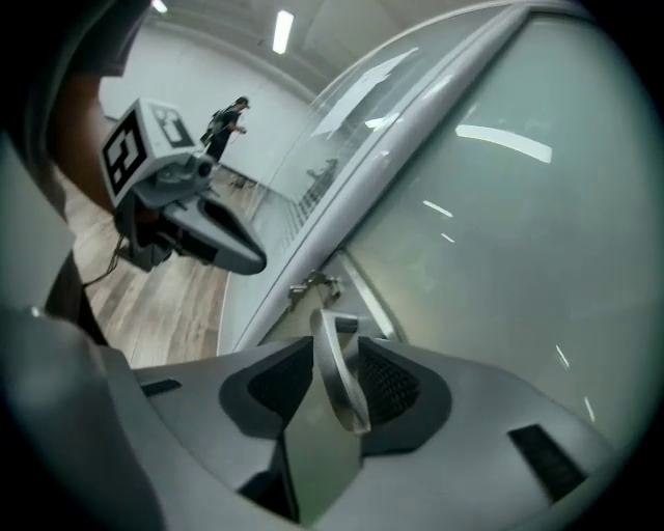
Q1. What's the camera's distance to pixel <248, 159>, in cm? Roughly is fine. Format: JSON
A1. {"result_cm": 203}

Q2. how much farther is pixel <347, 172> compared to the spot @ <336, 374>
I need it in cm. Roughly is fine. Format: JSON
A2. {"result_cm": 13}

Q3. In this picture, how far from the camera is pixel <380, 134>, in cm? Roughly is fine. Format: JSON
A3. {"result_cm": 19}

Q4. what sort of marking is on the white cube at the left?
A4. black and white square tag pattern

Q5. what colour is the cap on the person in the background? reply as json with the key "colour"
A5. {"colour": "black"}

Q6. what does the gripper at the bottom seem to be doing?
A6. gripping a metal handle

